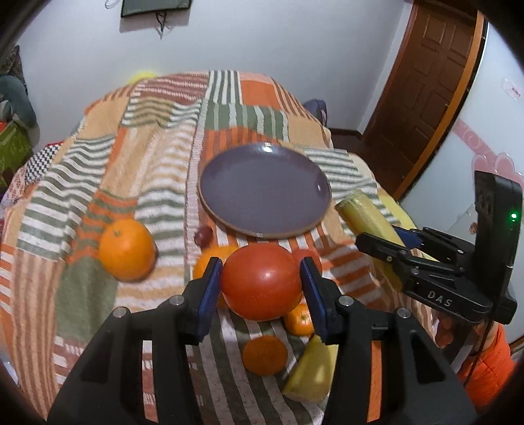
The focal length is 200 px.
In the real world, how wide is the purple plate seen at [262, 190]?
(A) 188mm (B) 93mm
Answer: (A) 188mm
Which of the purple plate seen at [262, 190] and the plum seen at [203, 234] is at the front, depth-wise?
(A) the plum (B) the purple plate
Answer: (A) the plum
